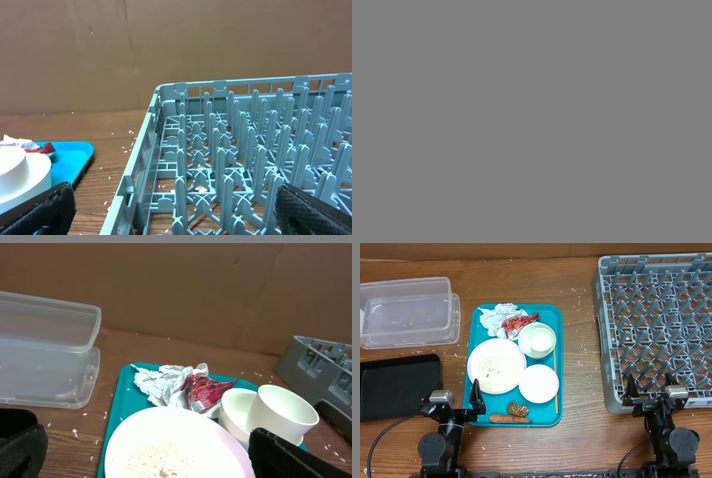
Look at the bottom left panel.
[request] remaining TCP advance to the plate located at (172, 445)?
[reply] 13.5 cm
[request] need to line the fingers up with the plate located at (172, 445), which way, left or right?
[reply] right
